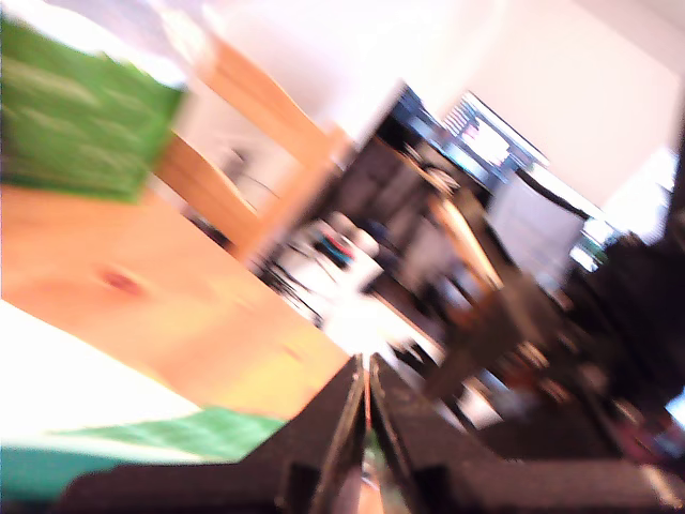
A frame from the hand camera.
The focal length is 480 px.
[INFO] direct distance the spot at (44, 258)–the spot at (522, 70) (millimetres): 3072
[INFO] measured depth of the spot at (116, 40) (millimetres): 379
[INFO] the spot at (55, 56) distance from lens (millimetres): 357
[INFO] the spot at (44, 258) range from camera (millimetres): 338
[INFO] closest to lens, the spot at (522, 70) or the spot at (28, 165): spot at (28, 165)
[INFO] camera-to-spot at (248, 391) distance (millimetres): 360
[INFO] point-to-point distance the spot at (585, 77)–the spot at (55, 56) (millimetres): 3163
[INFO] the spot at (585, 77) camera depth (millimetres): 2900
